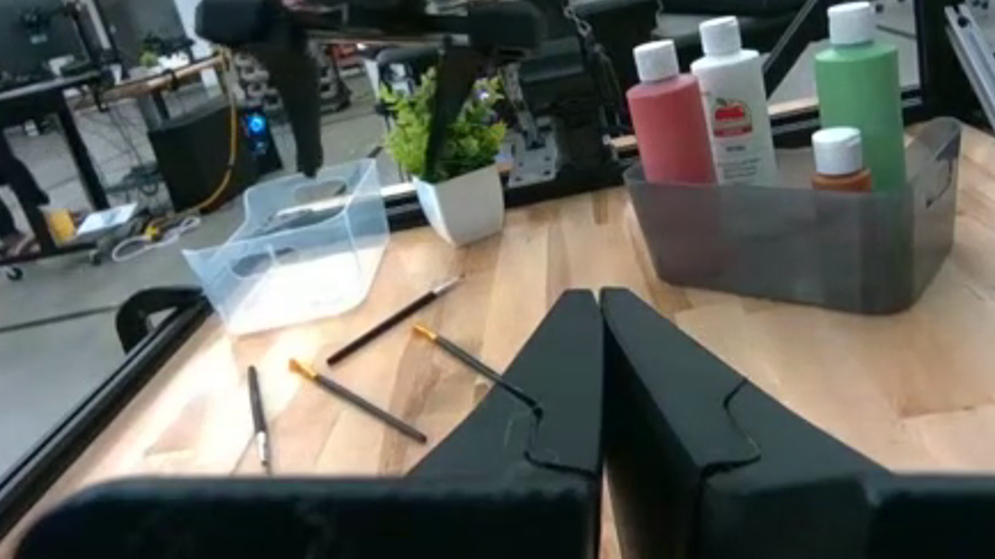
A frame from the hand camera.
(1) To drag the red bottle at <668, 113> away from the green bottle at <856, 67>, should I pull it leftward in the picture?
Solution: yes
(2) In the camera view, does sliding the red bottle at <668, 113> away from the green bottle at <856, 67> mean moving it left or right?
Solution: left
